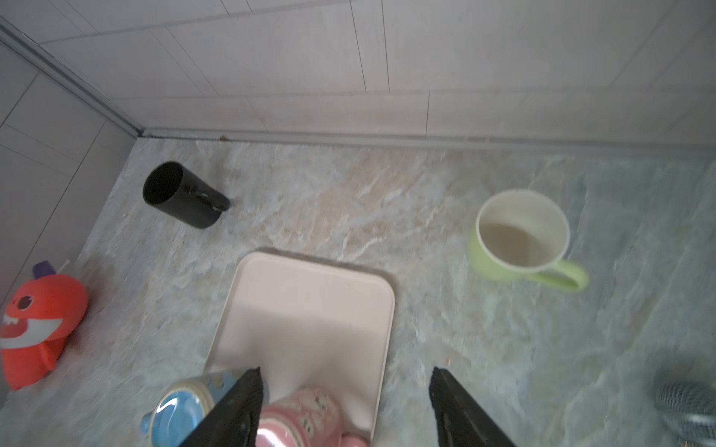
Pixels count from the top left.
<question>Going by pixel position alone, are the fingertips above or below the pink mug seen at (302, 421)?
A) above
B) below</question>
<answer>A</answer>
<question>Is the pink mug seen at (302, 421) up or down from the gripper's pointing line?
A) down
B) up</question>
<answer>A</answer>
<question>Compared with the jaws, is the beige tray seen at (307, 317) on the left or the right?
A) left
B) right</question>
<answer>A</answer>
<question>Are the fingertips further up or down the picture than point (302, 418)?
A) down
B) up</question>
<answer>B</answer>
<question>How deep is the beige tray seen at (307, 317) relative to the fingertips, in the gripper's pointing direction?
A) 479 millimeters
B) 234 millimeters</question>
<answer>B</answer>
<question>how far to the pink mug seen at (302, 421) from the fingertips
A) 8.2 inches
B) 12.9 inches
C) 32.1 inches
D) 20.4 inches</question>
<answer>A</answer>
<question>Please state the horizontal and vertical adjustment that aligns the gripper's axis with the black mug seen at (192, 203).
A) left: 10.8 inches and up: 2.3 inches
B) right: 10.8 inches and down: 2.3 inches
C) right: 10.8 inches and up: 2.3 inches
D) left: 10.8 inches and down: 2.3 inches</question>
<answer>D</answer>
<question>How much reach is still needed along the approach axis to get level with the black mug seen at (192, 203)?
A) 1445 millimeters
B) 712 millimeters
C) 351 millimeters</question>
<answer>C</answer>
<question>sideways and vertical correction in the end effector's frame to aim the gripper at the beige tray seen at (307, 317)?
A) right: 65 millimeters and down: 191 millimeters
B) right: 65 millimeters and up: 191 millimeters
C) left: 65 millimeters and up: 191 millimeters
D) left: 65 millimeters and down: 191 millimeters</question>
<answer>D</answer>
